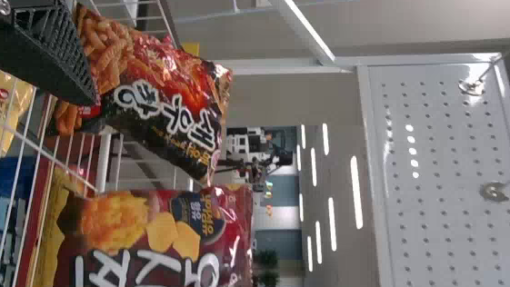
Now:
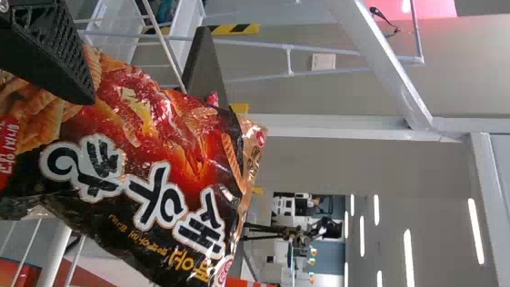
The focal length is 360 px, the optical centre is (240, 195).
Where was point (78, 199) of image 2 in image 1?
[138, 117]
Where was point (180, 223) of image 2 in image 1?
[191, 130]
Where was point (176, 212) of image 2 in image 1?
[188, 123]
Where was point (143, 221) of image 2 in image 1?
[172, 128]
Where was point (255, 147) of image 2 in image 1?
[225, 83]
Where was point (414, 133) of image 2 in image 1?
[324, 67]
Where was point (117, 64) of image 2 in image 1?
[138, 34]
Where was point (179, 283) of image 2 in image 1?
[192, 166]
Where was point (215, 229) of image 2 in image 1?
[209, 133]
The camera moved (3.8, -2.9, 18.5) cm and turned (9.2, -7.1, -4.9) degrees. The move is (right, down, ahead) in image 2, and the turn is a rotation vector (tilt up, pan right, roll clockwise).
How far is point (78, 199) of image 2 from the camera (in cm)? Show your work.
Match in image 1: (138, 117)
Lens distortion: small
Without the rotation = (138, 117) rotated by (-9.2, 7.1, 4.9) degrees = (191, 171)
Parallax in x = 191 - 78 = 113 px
Pixels from centre = 191 - 240 = -49 px
Depth = (focal length · move right - pixels from centre · move ahead) / parallax = (360 · 3.8 - (-49) · 18.5) / 113 = (1368 - (-906.5)) / 113 = 2274.5 / 113 = 20.1 cm
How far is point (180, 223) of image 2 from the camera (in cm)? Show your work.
Match in image 1: (191, 130)
Lens distortion: small
Without the rotation = (191, 130) rotated by (-9.2, 7.1, 4.9) degrees = (240, 187)
Parallax in x = 240 - 180 = 60 px
Pixels from centre = 240 - 240 = 0 px
Depth = (focal length · move right - pixels from centre · move ahead) / parallax = (360 · 3.8 - 0 · 18.5) / 60 = (1368 - 0) / 60 = 1368 / 60 = 22.8 cm
